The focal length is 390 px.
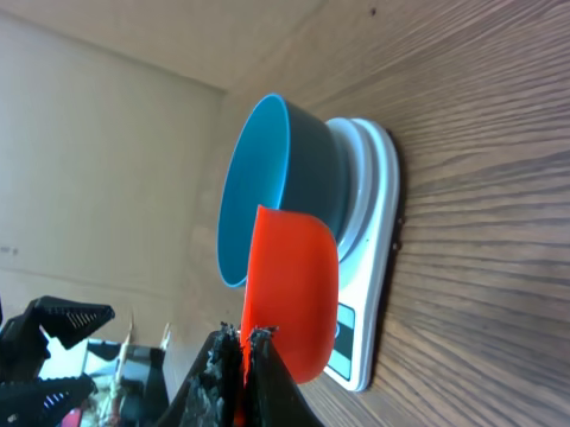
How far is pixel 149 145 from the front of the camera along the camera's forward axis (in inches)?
40.91

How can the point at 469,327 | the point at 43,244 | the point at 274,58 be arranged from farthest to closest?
the point at 43,244 > the point at 274,58 > the point at 469,327

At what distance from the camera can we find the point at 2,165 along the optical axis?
0.92m

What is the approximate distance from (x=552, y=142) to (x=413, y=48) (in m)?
0.17

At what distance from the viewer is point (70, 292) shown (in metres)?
1.02

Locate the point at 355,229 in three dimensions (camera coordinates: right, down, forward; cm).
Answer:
(5.3, 1.2, 29.8)

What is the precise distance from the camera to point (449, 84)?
29.0cm

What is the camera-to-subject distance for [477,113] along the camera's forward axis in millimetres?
261

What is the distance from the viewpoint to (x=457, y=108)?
0.28 m

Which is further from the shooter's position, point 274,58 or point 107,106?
point 107,106

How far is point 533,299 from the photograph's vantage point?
8.03 inches

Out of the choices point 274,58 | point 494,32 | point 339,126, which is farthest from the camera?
point 274,58

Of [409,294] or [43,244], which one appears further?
[43,244]

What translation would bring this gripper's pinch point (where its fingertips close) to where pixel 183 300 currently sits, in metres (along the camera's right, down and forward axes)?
(-0.259, 0.195, 0.902)

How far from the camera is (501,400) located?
0.21 metres

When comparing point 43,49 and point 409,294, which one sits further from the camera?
point 43,49

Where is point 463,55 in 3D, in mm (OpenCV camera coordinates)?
(126, -112, 283)

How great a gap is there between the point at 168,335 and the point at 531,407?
3.445ft

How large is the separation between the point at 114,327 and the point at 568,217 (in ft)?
3.71

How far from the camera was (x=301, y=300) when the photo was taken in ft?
0.38

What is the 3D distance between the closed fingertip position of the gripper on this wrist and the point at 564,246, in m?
0.18

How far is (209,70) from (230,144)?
220mm

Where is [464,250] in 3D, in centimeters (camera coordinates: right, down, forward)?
(11.0, 2.3, 24.7)

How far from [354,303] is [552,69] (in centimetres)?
19.0

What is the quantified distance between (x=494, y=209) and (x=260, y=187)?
232 millimetres

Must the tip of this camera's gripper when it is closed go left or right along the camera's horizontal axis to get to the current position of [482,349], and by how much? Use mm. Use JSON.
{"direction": "right", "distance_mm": 117}

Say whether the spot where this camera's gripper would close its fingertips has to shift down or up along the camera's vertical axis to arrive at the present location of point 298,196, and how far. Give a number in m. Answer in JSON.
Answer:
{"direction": "up", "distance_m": 0.046}
